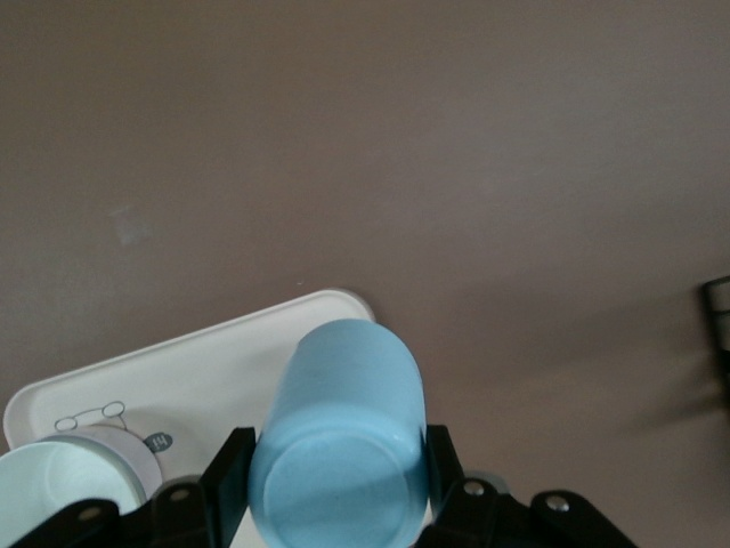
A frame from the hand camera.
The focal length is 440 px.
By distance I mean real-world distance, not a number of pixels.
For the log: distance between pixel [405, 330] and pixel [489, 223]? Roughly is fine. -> 11 centimeters
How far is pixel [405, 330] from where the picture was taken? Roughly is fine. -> 36 centimeters
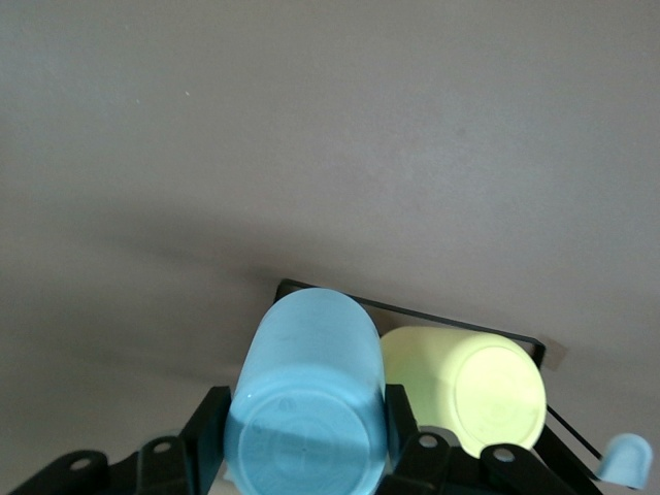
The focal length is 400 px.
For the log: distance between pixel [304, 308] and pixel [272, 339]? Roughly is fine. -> 3 centimeters
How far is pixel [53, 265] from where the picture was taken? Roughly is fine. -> 33 centimeters
